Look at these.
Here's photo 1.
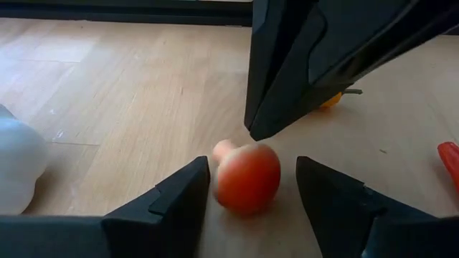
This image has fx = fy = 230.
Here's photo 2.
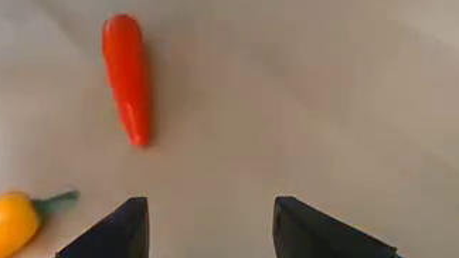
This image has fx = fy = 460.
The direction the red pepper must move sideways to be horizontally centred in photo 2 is right.
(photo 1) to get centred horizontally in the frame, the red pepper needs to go left.
